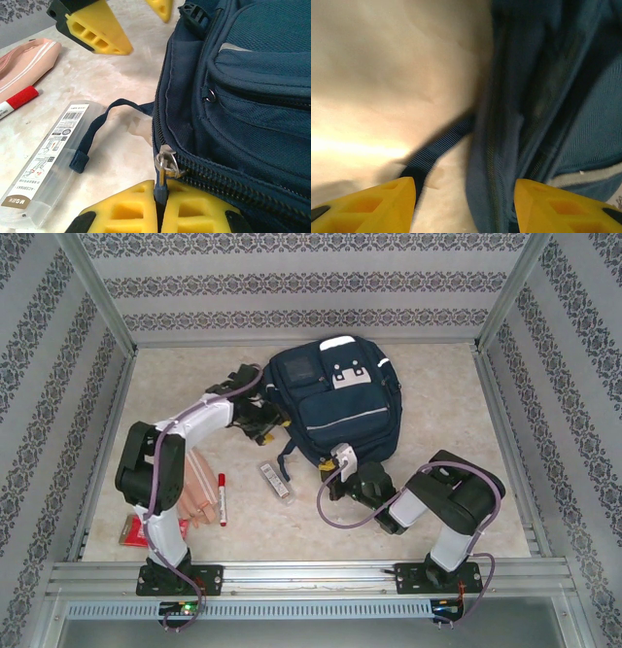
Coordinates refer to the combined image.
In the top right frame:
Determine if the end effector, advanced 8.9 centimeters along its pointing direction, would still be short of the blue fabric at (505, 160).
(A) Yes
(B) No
B

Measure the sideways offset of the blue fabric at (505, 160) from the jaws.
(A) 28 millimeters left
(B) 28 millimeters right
B

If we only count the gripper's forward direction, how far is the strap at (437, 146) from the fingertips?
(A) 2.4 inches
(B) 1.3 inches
A

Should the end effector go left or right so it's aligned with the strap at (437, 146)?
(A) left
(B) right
A

